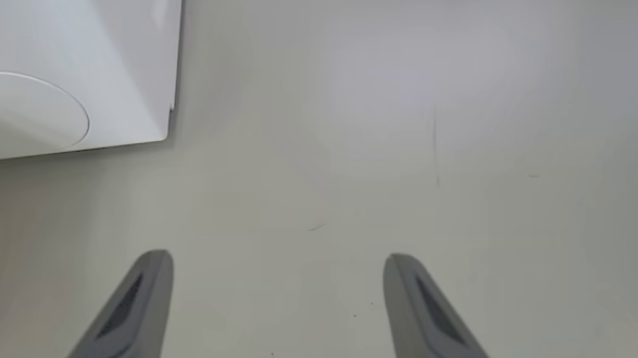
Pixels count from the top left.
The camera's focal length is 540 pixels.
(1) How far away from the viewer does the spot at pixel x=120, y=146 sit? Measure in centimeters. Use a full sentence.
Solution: The spot at pixel x=120, y=146 sits 49.9 cm from the camera.
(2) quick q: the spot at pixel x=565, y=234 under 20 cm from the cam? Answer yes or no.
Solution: No.
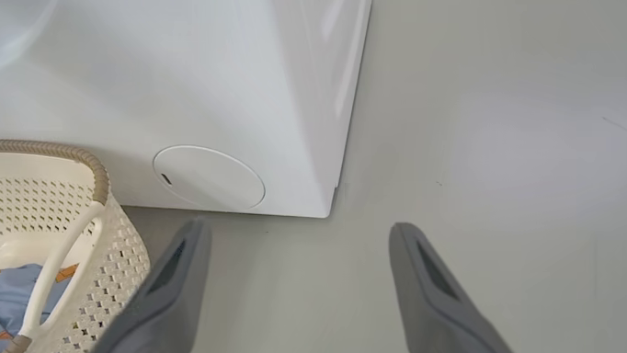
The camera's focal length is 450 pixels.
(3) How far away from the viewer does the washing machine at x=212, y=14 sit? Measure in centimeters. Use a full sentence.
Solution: The washing machine at x=212, y=14 sits 26.5 cm from the camera.
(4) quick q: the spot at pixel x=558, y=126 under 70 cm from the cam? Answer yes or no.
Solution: Yes.
